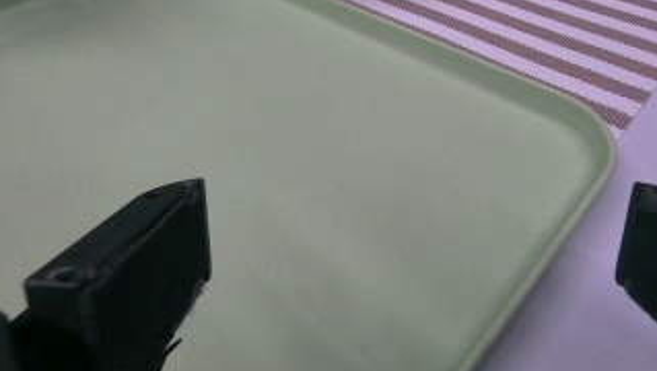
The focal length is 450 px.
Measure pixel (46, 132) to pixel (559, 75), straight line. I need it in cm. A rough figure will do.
Straight line: 26 centimetres.

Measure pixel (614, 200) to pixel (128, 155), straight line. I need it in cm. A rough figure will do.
Straight line: 21 centimetres.

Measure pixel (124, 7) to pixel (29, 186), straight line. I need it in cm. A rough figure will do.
Straight line: 16 centimetres.

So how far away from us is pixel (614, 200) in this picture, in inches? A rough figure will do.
Pixel (614, 200) sits about 6 inches away.

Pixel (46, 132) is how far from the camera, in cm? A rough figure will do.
The camera is 23 centimetres from pixel (46, 132).

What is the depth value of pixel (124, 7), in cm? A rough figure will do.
Close to 31 centimetres.

